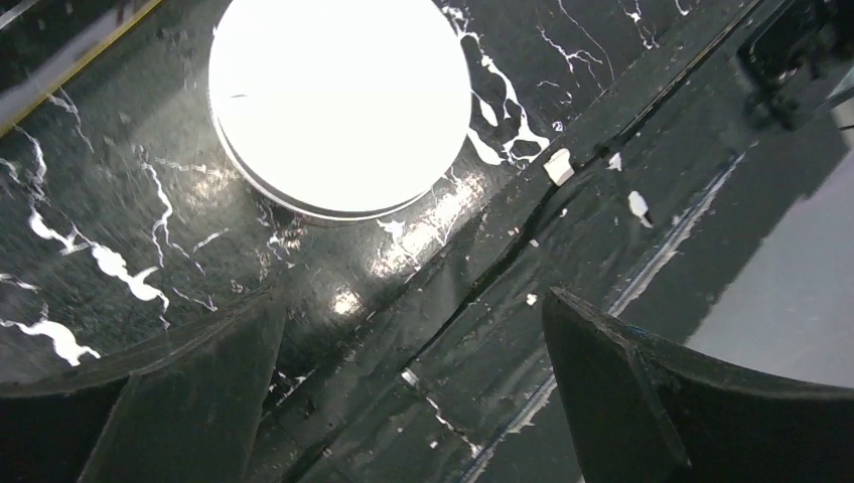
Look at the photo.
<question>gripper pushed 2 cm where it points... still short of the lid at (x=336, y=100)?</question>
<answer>Yep</answer>
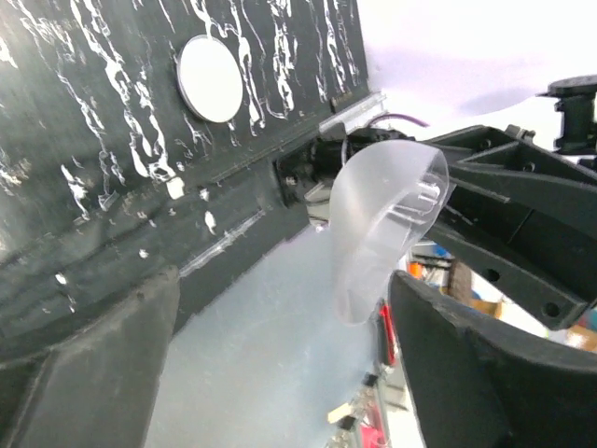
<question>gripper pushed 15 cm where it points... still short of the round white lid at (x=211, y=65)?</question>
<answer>Yep</answer>
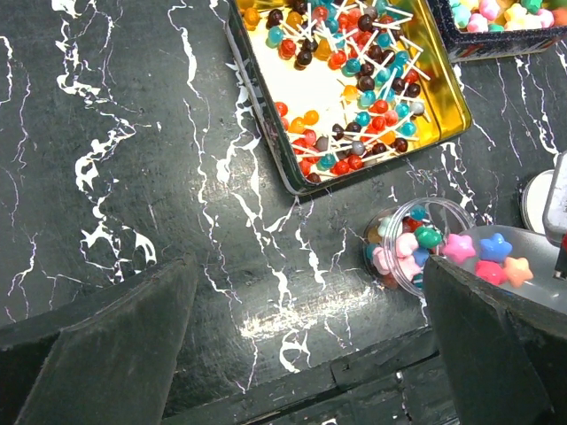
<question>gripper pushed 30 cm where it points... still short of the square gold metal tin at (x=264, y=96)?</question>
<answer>Nope</answer>
